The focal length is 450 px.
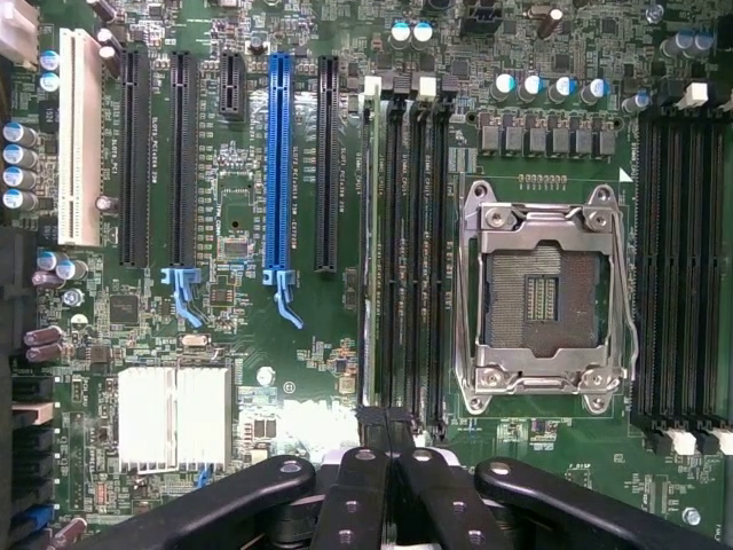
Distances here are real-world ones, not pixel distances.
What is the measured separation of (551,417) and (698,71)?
0.171 m

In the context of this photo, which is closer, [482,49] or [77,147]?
[77,147]

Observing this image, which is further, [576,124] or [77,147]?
[576,124]

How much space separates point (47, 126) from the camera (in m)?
0.187

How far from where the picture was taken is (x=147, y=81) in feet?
0.623

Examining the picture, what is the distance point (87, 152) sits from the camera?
0.183 meters

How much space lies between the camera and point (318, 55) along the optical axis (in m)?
0.196

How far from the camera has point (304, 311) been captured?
0.648 ft

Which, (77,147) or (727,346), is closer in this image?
(77,147)

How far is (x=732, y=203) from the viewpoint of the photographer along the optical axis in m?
0.204

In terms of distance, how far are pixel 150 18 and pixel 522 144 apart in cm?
17.1

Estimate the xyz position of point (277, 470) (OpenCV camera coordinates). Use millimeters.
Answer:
(-19, 42, 99)

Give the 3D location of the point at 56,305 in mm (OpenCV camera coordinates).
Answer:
(-133, 11, 192)

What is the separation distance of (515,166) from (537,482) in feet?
0.469

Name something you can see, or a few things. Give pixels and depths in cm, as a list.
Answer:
- CPU socket (541, 297): 19.9 cm

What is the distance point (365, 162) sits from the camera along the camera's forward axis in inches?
7.71

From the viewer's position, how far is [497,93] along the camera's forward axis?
0.639ft

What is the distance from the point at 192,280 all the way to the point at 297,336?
0.164 ft
